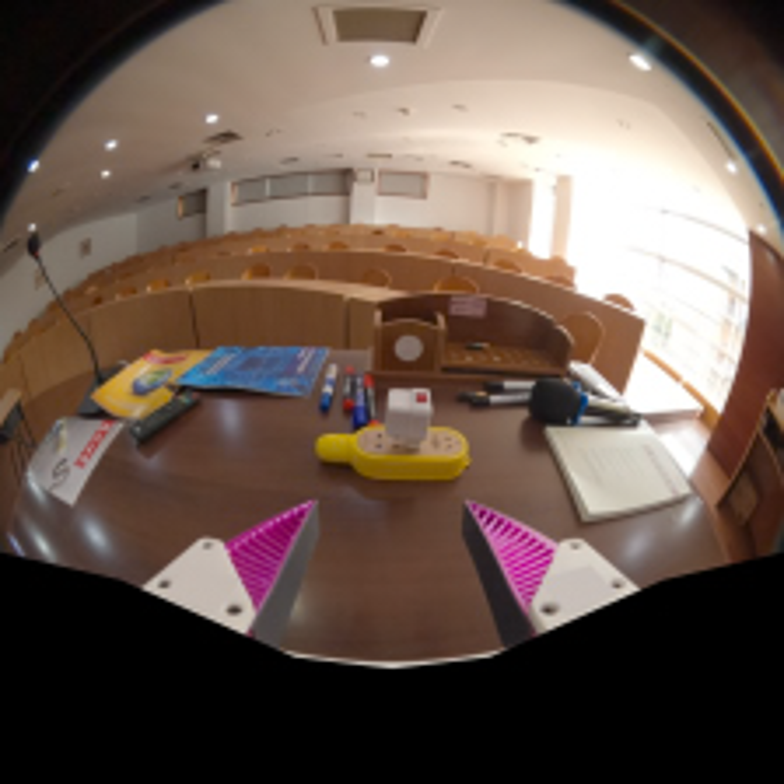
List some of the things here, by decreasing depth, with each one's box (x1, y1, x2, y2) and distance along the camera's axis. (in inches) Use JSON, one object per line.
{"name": "wooden chair", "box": [186, 270, 210, 287], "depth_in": 116.9}
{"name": "wooden chair", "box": [242, 262, 273, 280], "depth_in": 111.4}
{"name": "wooden chair", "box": [284, 262, 318, 280], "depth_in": 105.7}
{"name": "wooden chair", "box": [360, 270, 392, 287], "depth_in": 93.8}
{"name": "wooden chair", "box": [434, 276, 480, 294], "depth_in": 92.8}
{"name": "wooden chair", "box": [560, 312, 606, 364], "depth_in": 66.7}
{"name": "wooden desk organizer", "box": [374, 294, 574, 378], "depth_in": 24.5}
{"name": "blue book", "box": [178, 346, 329, 396], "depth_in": 21.9}
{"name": "yellow book", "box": [91, 350, 210, 420], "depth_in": 18.5}
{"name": "black microphone", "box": [528, 378, 640, 427], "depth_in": 17.3}
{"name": "black remote control", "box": [130, 392, 200, 444], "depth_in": 14.0}
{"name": "open notebook", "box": [546, 427, 693, 522], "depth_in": 13.6}

